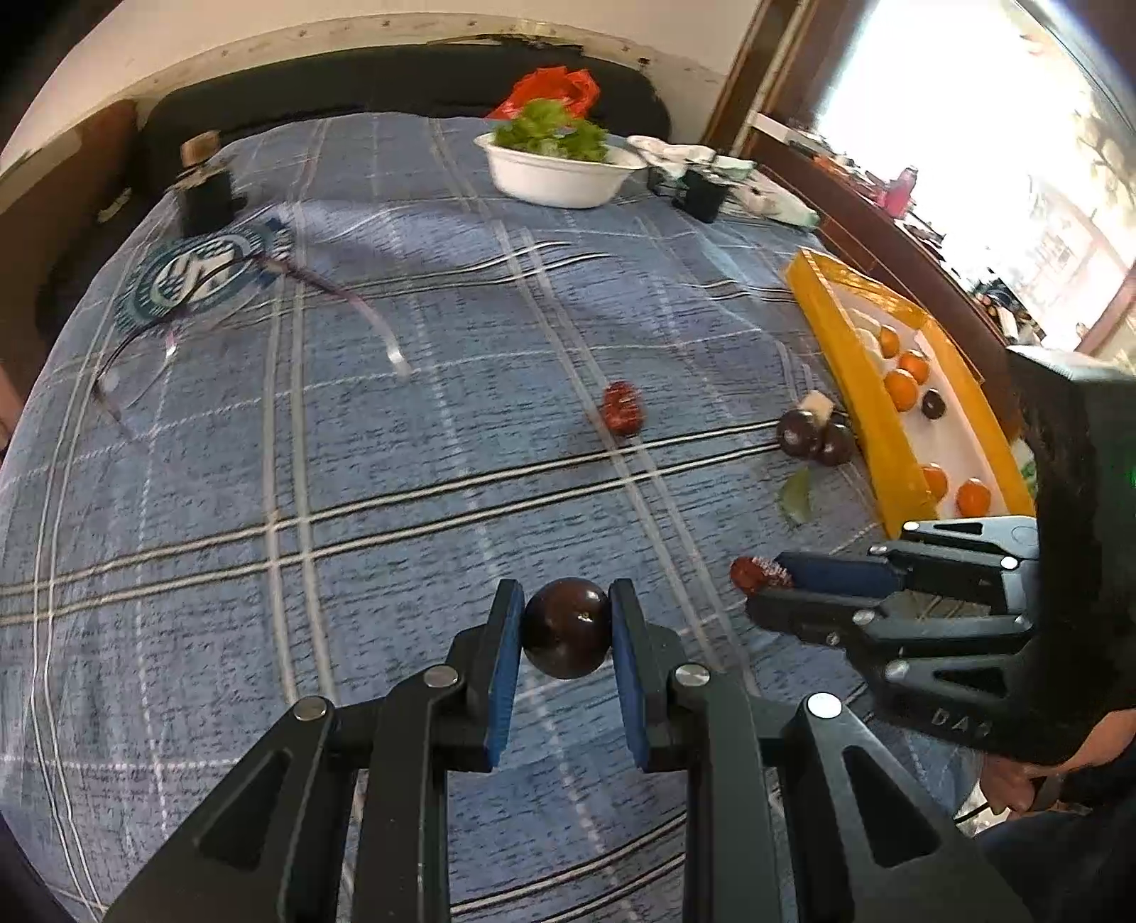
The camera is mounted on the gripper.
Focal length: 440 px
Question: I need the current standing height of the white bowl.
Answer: It's 5.9cm tall.

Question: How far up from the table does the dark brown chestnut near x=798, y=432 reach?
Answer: Its top is 2.2cm up.

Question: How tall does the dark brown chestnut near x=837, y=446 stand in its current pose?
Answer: It's 2.2cm tall.

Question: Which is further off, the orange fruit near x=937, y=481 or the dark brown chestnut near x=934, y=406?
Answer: Probably the dark brown chestnut.

